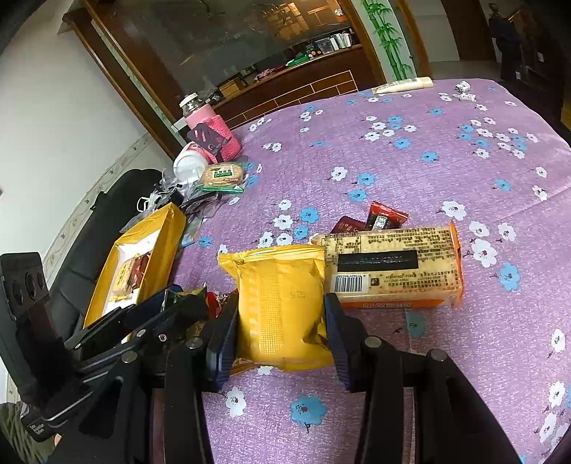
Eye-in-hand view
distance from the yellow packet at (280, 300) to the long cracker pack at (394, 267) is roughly 3.4 inches
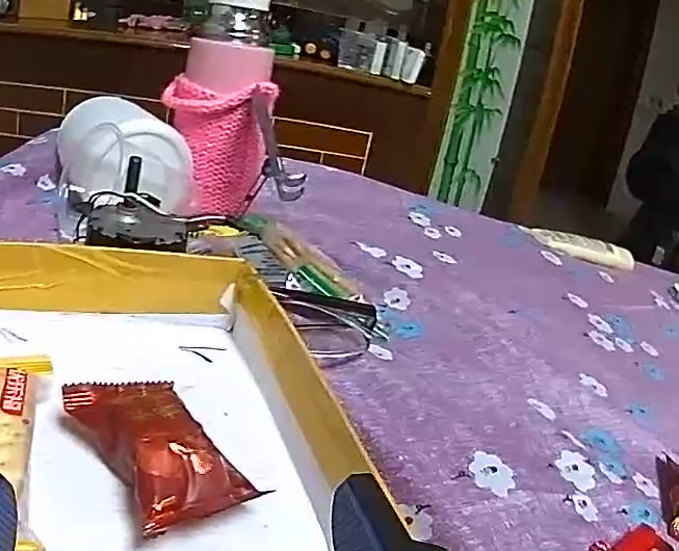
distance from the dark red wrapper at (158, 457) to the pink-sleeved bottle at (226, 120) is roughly 12.8 inches
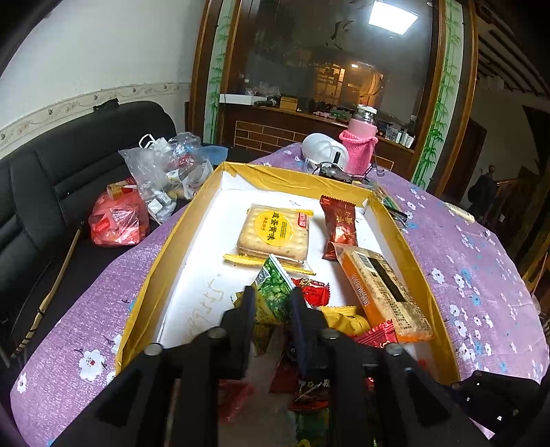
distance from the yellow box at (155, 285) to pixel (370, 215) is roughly 11.3 inches
